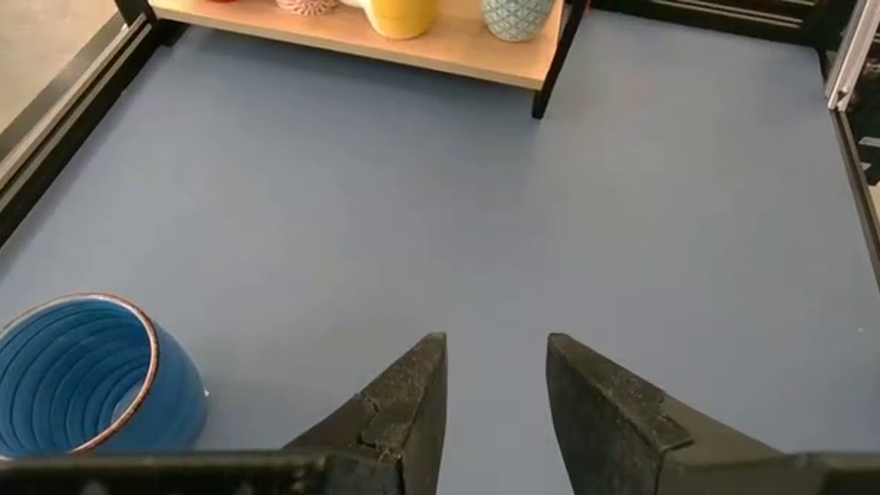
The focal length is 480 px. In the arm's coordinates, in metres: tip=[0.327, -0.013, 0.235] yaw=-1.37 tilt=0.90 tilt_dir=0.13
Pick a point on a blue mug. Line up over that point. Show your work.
Blue mug: at (89, 376)
Going straight down, the gripper lands at: (442, 488)
Offset right in the picture ≈ -0.217 m
Offset up in the picture ≈ 0.054 m
Picture right, in the arm's axes = (cos(yaw), sin(yaw)) = (cos(-1.37), sin(-1.37)) = (0.199, -0.980)
Picture up, in the arm's axes = (-sin(yaw), cos(yaw)) = (0.980, 0.199)
Move = offset right · picture right + offset up · picture up = -0.217 · (0.199, -0.980) + 0.054 · (0.980, 0.199) = (0.010, 0.223) m
New position = tip + move = (0.327, -0.013) + (0.010, 0.223) = (0.337, 0.210) m
Length of the move = √(0.010² + 0.223²) = 0.223 m
Lined up before the move (within 0.02 m)? 0.223 ≥ 0.02, so no
